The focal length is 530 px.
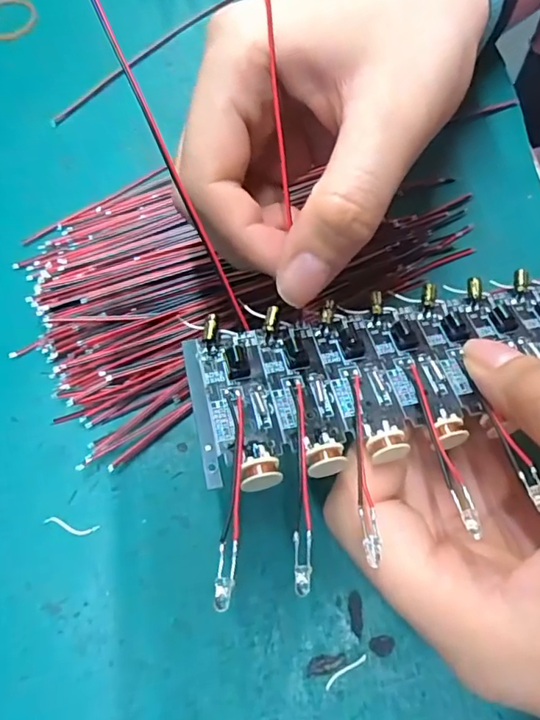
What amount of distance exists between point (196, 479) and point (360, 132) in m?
0.123

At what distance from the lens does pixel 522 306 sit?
0.521 ft

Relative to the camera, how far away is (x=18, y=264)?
8.51 inches

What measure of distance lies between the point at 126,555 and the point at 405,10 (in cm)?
18.3

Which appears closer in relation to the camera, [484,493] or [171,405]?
[484,493]

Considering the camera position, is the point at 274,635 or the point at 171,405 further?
the point at 171,405

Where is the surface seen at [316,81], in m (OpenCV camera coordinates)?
(0.012, -0.074, 0.135)

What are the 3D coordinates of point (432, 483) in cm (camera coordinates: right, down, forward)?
(4.4, 3.2, 14.5)

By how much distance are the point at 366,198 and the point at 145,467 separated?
0.118 metres

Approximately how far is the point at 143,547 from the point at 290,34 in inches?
6.20

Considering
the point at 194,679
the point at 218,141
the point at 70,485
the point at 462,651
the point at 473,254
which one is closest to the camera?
the point at 462,651

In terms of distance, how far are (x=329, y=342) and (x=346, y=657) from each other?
0.311ft

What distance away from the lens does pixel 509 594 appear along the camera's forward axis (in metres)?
0.109

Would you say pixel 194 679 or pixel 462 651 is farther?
pixel 194 679

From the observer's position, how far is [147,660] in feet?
0.548

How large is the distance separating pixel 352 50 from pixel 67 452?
0.156 metres

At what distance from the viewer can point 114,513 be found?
18.3 cm

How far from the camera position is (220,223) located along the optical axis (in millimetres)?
144

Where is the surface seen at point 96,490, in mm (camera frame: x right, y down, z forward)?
(-58, 43, 186)

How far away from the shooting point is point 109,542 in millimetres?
179

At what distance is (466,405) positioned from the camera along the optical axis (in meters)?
0.138

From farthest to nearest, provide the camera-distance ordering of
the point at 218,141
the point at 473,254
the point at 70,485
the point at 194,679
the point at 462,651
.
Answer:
the point at 473,254, the point at 70,485, the point at 194,679, the point at 218,141, the point at 462,651

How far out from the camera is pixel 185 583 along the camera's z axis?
17.5cm
